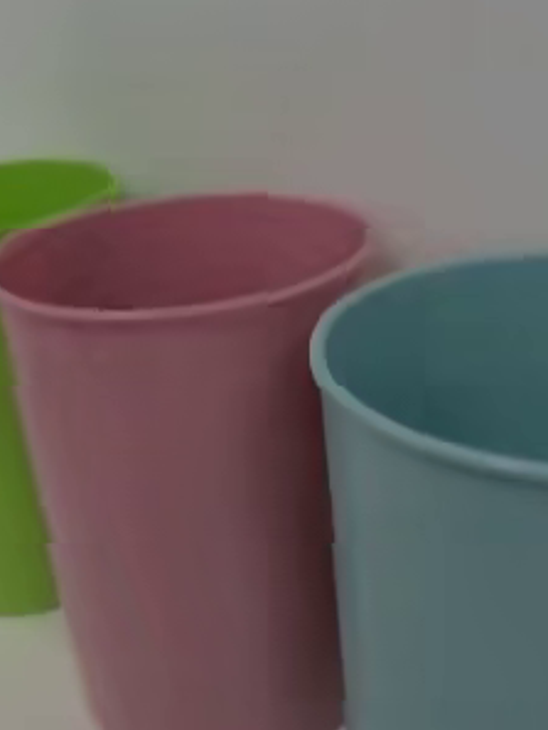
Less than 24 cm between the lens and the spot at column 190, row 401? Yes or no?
No

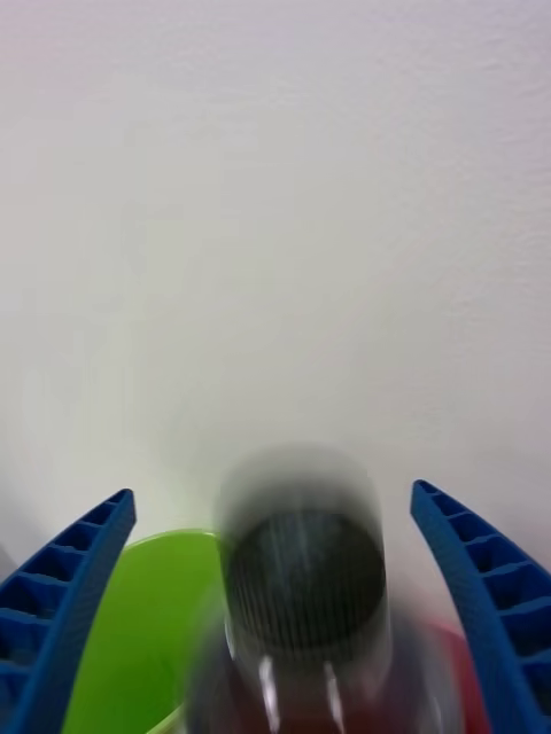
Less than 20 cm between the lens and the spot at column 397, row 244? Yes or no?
Yes

